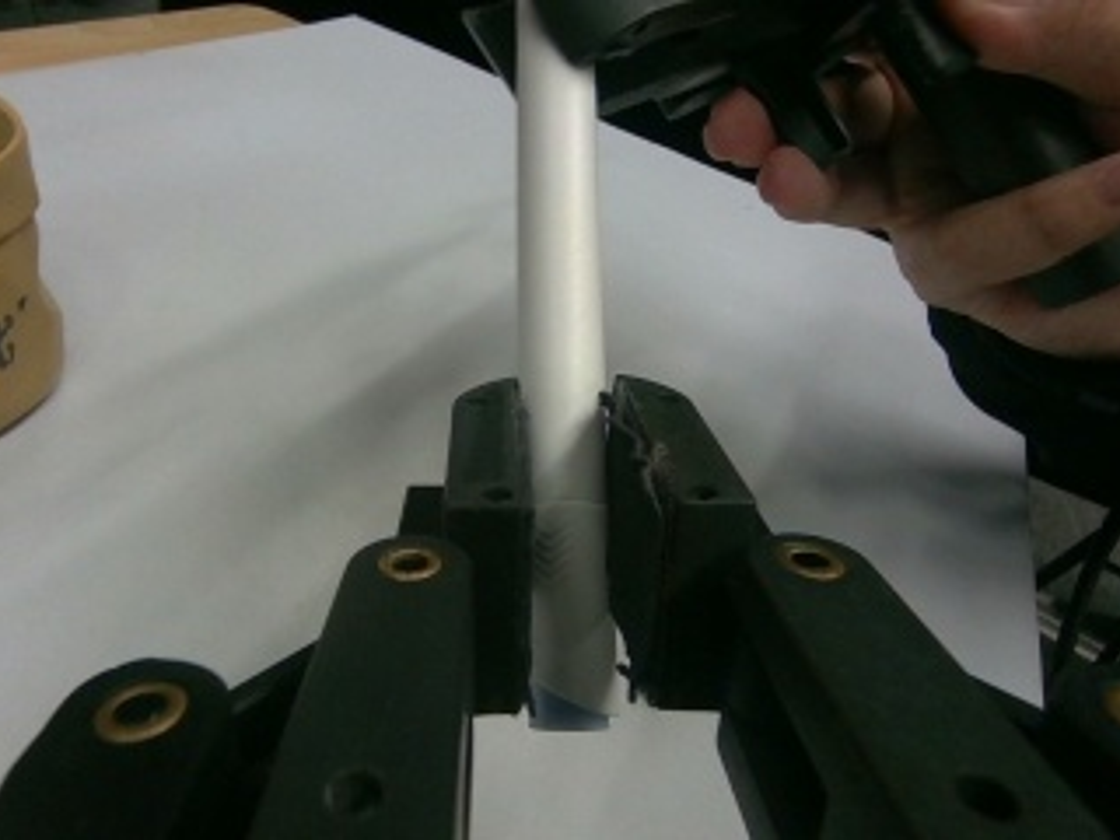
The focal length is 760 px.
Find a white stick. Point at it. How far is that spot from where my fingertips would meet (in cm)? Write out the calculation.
Where the fingertips would meet: pixel (558, 471), depth ≈ 11.4 cm
White stick: pixel (561, 351), depth ≈ 9.2 cm
Forward = object depth - fingertip depth = 9.2 - 11.4 = -2.2 cm
Right of the fingertips ≈ -0.1 cm
Down from the fingertips ≈ -1.6 cm
Straight-line distance = sqrt(forward^2 + right^2 + down^2) = sqrt((-2.2)^2 + (-0.1)^2 + (-1.6)^2) = 2.7 cm
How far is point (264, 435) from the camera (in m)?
0.233
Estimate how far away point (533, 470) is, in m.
0.091
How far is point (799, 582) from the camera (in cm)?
6.7
